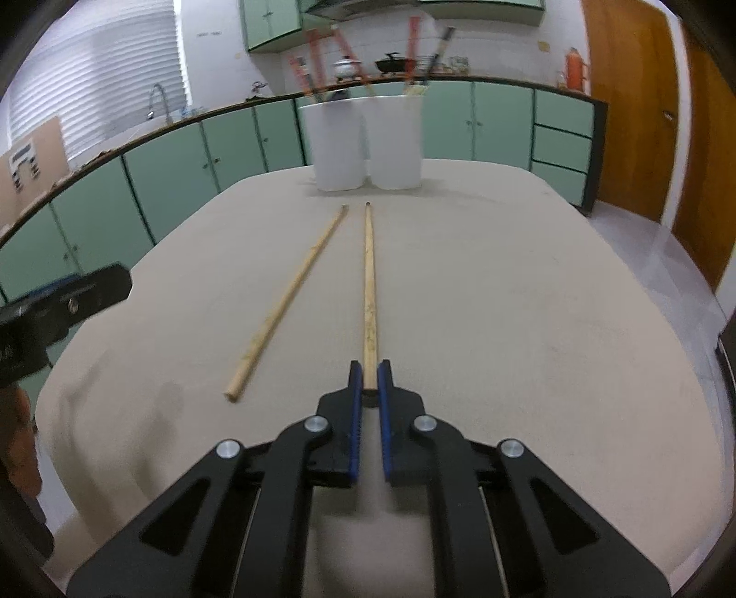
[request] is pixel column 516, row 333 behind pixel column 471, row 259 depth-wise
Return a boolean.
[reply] False
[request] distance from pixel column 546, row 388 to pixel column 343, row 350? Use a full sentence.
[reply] Going straight from pixel column 546, row 388 to pixel column 343, row 350 covers 10.9 centimetres.
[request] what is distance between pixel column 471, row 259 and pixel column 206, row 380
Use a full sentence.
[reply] The direct distance between pixel column 471, row 259 and pixel column 206, row 380 works out to 20.0 centimetres.
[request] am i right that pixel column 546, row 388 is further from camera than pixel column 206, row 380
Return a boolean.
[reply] False
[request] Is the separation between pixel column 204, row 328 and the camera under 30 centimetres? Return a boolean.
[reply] True
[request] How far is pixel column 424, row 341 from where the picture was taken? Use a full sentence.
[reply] The distance between the lens and pixel column 424, row 341 is 15.0 centimetres.
